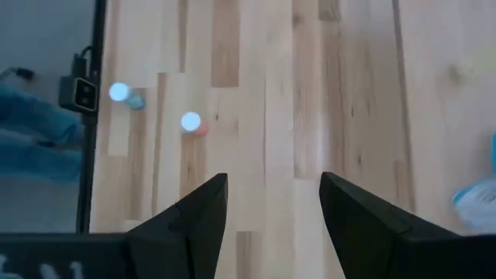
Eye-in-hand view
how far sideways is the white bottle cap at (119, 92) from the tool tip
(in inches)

left by 7.7 in

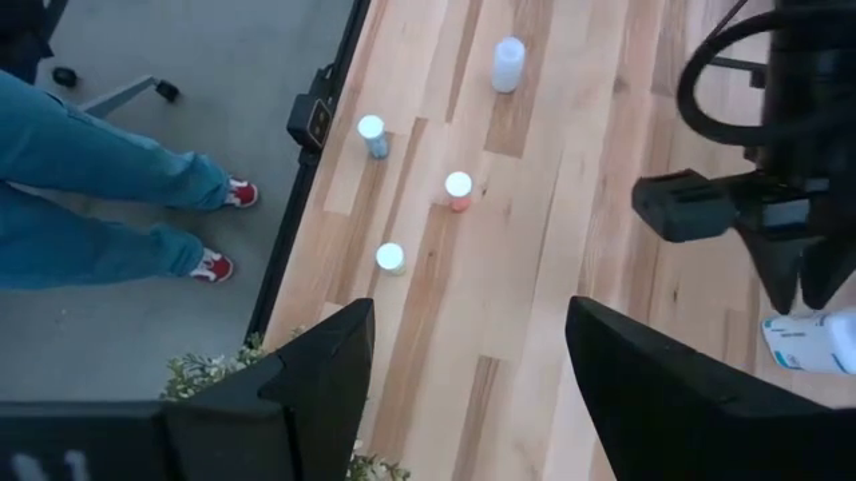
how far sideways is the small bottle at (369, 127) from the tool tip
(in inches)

left by 3.0 in

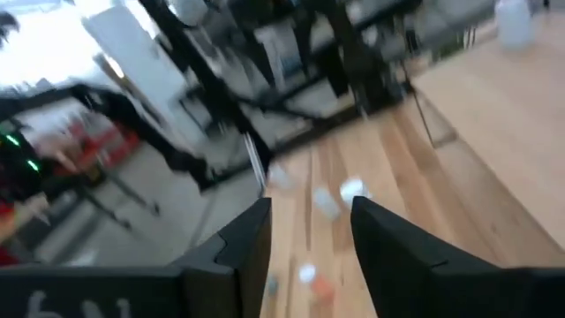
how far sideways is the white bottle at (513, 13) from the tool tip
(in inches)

right by 11.4 in

